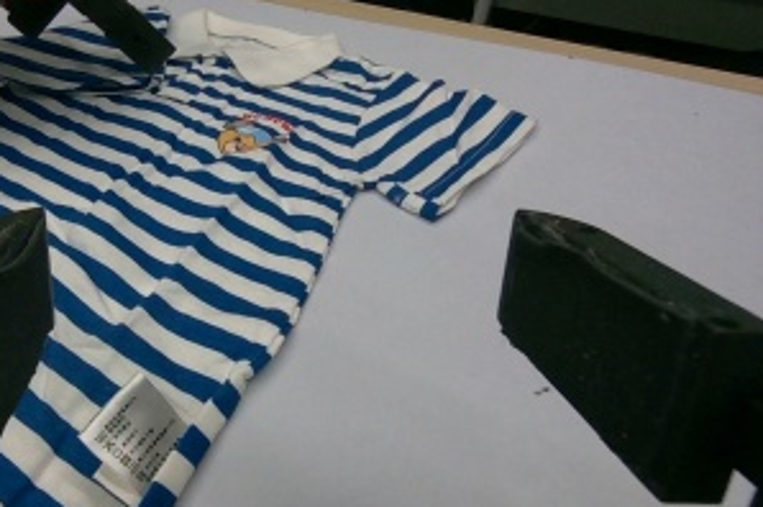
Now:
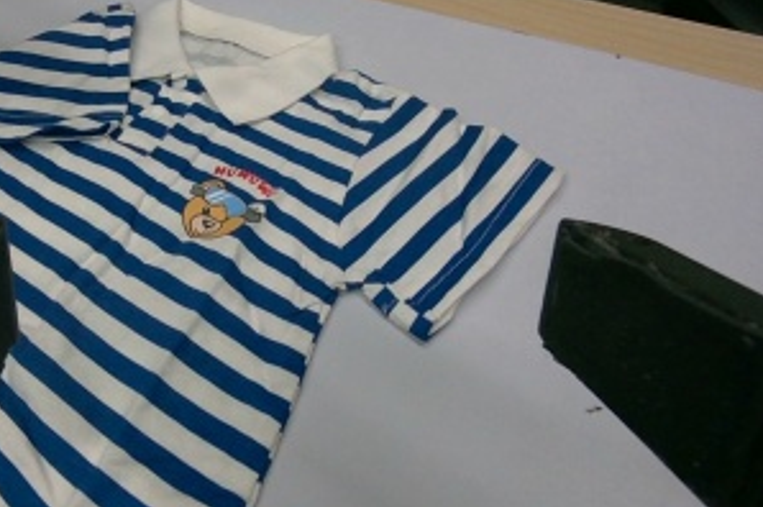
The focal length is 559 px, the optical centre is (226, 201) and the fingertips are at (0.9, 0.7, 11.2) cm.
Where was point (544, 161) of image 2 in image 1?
[518, 112]
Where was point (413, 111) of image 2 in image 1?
[408, 83]
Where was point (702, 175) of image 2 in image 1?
[648, 126]
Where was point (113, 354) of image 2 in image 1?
[161, 225]
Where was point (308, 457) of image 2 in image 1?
[340, 293]
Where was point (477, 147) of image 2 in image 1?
[463, 103]
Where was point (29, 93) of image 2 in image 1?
[80, 59]
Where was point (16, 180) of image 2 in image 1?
[66, 118]
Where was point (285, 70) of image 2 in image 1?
[299, 53]
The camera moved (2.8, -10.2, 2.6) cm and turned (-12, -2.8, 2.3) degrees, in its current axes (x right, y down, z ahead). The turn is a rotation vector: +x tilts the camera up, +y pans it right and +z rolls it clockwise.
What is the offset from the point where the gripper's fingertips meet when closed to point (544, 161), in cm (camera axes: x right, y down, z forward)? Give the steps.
In image 1: (518, 112)
Lens distortion: small
With the camera's turn undone = (518, 112) rotated by (12, 2.8, -2.3) degrees = (567, -32)
Disparity in y = -32 − 161 = -193 px
Pixels from centre = -32 − 201 = -233 px
Depth = (focal length × move down − pixels from centre × move ahead) ÷ disparity = (559 × (-10.2) − (-233) × 2.6) ÷ (-193) = (-5701.8 − (-605.8)) ÷ (-193) = -5096 ÷ (-193) = 26.4 cm
Right of the camera = (x − centre x) × depth ÷ focal length = (544 − 226) × 26.4 ÷ 559 = 15.0 cm
Down from the camera = (y − centre y) × depth ÷ focal length = (161 − 201) × 26.4 ÷ 559 = -1.9 cm
From the fingertips = (right, down, depth) − fingertips = (15.0, -1.9, 26.4) − (0.9, 0.7, 11.2) = (14.1, -2.6, 15.2) cm
Would closing now pinch that exact spot? no
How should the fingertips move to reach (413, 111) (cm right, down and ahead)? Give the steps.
In image 1: (408, 83)
Lens distortion: small
With the camera's turn undone = (408, 83) rotated by (12, 2.8, -2.3) degrees = (445, -59)
Disparity in y = -59 − 111 = -170 px
Pixels from centre = -59 − 201 = -260 px
Depth = (focal length × move down − pixels from centre × move ahead) ÷ disparity = (559 × (-10.2) − (-260) × 2.6) ÷ (-170) = (-5701.8 − (-676)) ÷ (-170) = -5025.8 ÷ (-170) = 29.6 cm
Right of the camera = (x − centre x) × depth ÷ focal length = (413 − 226) × 29.6 ÷ 559 = 9.9 cm
Down from the camera = (y − centre y) × depth ÷ focal length = (111 − 201) × 29.6 ÷ 559 = -4.8 cm
From the fingertips = (right, down, depth) − fingertips = (9.9, -4.8, 29.6) − (0.9, 0.7, 11.2) = (9.0, -5.5, 18.4) cm
Would closing now pinch that exact spot? no
